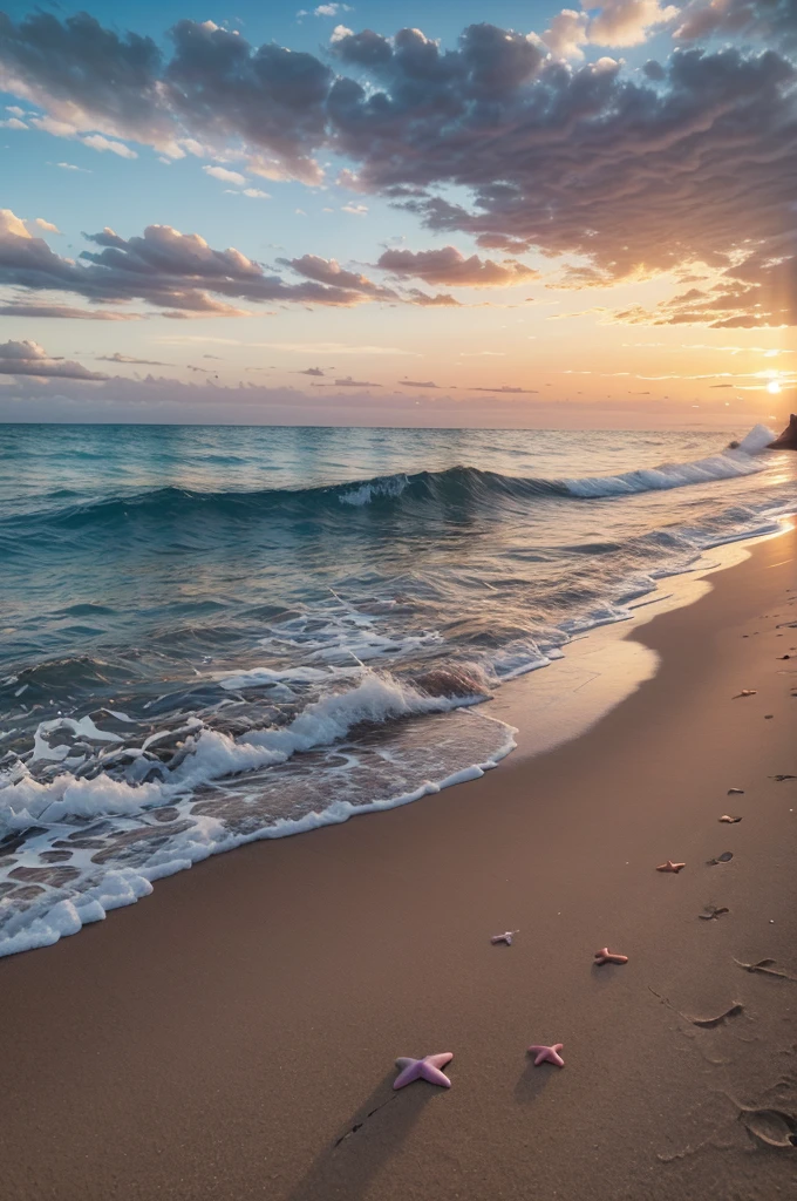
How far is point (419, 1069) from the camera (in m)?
2.904
